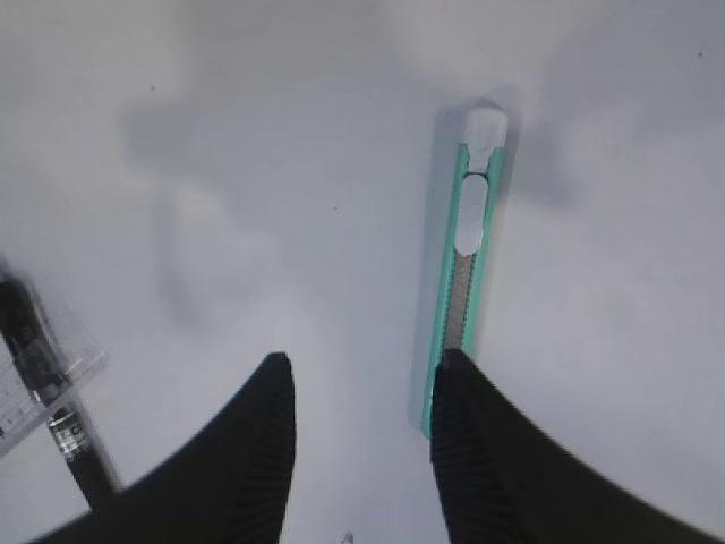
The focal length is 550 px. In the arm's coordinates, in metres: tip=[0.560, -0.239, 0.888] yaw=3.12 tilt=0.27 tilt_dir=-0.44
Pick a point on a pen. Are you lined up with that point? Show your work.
Pen: pixel (45, 391)
Where the gripper would land: (415, 243)
Gap right in the image ≈ -0.158 m
Gap up in the image ≈ -0.073 m
Image right, in the arm's axes = (cos(yaw), sin(yaw)) = (cos(3.12), sin(3.12)) = (-1.000, 0.022)
Image up, in the arm's axes = (-sin(yaw), cos(yaw)) = (-0.022, -1.000)
Move = gap right × image right + gap up × image up = -0.158 × (-1.000, 0.022) + (-0.073) × (-0.022, -1.000) = (0.160, 0.070) m
New position = tip + move = (0.560, -0.239) + (0.160, 0.070) = (0.720, -0.169) m
Length of the move = √(0.160² + 0.070²) = 0.175 m
Lined up (within 0.02 m)? 0.175 ≥ 0.02, so no
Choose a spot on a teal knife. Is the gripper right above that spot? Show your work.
Teal knife: pixel (467, 269)
Where the gripper would land: (415, 243)
Gap right in the image ≈ 0.019 m
Gap up in the image ≈ -0.006 m
Image right, in the arm's axes = (cos(yaw), sin(yaw)) = (cos(3.12), sin(3.12)) = (-1.000, 0.022)
Image up, in the arm's axes = (-sin(yaw), cos(yaw)) = (-0.022, -1.000)
Move = gap right × image right + gap up × image up = 0.019 × (-1.000, 0.022) + (-0.006) × (-0.022, -1.000) = (-0.019, 0.006) m
New position = tip + move = (0.560, -0.239) + (-0.019, 0.006) = (0.541, -0.233) m
Length of the move = √((-0.019)² + 0.006²) = 0.01992 m
Lined up (within 0.02 m)? 0.01992 < 0.02, so yes
